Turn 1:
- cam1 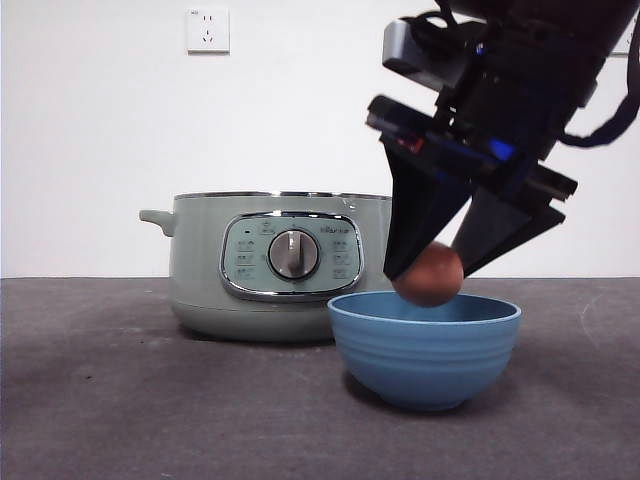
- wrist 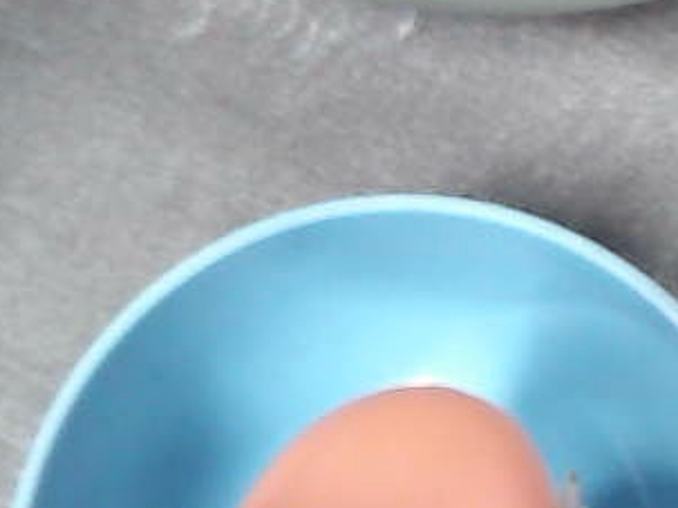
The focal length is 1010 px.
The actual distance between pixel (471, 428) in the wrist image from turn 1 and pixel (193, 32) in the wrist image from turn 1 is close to 144 mm.
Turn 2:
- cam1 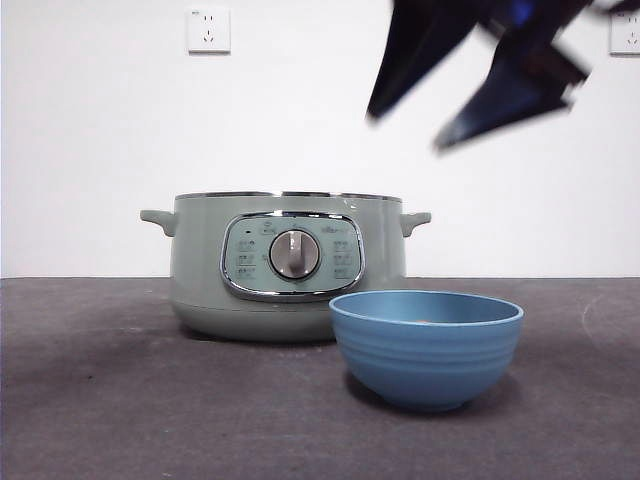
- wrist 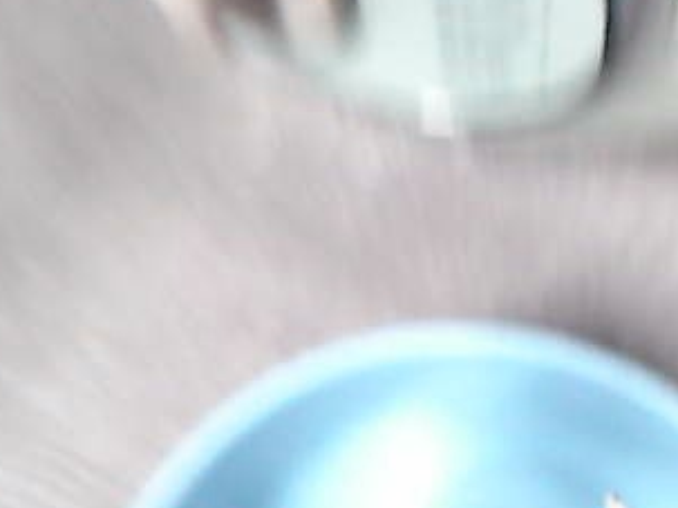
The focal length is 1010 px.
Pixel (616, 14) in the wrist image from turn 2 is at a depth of 149 mm.
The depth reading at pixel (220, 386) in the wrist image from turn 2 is 231 mm.
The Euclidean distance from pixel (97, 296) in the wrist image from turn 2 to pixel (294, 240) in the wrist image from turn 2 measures 50 mm.
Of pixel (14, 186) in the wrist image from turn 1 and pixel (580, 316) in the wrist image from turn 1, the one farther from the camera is pixel (14, 186) in the wrist image from turn 1.
